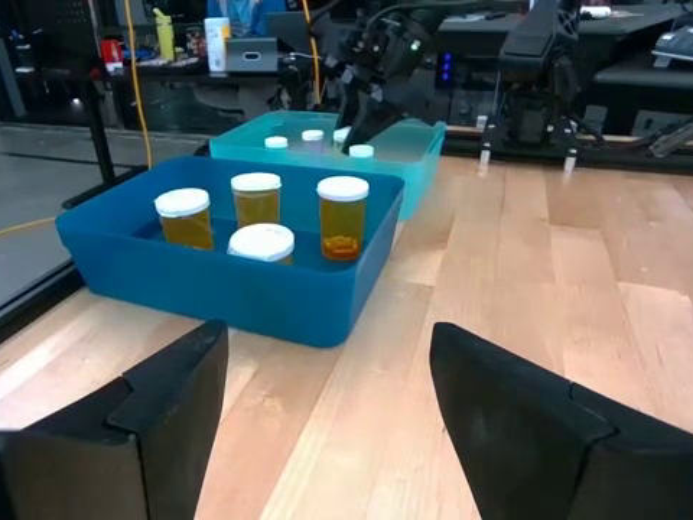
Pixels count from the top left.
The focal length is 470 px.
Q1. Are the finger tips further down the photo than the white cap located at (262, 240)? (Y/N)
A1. Y.

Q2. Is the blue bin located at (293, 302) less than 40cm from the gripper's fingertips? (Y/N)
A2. Y.

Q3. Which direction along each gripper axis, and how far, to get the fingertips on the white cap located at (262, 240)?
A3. Left 3.0cm, then down 3.9cm, then forward 21.5cm.

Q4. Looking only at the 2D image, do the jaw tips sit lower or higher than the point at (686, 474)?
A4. Higher.

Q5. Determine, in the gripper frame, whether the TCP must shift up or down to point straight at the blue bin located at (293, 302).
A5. Down.

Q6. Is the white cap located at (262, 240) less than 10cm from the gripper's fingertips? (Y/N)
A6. N.

